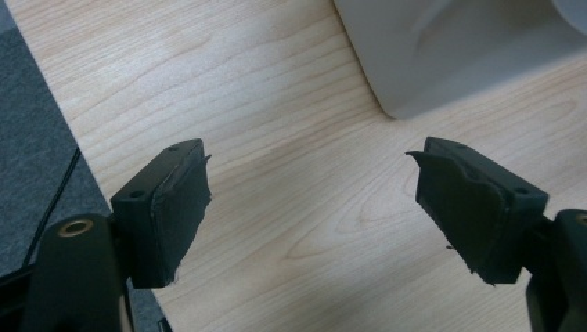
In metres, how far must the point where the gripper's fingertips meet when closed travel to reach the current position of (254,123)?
0.07

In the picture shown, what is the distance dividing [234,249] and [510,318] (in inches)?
6.70

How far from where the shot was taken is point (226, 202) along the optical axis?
0.544ft

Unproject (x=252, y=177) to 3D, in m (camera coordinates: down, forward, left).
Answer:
(0.006, 0.168, 0.023)

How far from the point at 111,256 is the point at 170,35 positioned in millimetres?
144

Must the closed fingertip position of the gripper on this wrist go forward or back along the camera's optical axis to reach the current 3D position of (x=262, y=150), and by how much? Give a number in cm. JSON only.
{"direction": "forward", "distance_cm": 6.2}

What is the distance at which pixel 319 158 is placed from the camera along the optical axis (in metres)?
0.17

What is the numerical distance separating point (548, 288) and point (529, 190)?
2.2 cm

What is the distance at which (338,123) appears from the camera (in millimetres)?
176

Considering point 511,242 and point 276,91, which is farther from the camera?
point 276,91

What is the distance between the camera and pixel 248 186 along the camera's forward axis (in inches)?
6.60

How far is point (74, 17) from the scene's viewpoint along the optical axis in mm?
164

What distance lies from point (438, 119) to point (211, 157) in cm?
13.7

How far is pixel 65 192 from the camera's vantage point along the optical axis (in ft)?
2.42

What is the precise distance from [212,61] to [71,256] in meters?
0.13

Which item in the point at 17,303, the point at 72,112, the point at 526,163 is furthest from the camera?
the point at 526,163

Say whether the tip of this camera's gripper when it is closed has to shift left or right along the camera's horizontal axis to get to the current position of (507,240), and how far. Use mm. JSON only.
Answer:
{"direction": "right", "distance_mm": 47}

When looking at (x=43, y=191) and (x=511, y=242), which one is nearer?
(x=511, y=242)

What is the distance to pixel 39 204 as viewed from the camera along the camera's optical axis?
0.73 metres

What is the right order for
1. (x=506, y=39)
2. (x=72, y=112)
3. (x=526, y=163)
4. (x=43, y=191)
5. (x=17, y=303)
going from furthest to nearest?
(x=43, y=191), (x=526, y=163), (x=72, y=112), (x=506, y=39), (x=17, y=303)

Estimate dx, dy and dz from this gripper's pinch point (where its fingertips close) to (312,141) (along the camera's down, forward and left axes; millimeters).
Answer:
(-9, 65, -6)

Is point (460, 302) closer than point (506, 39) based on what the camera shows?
No

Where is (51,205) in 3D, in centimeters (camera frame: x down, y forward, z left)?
(9.6, 73.2, 59.4)

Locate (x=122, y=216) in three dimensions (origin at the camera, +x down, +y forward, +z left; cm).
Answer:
(1.2, 7.2, 4.1)

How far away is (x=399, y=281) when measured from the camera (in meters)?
0.17

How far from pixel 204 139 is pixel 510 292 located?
203mm

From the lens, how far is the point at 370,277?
172mm
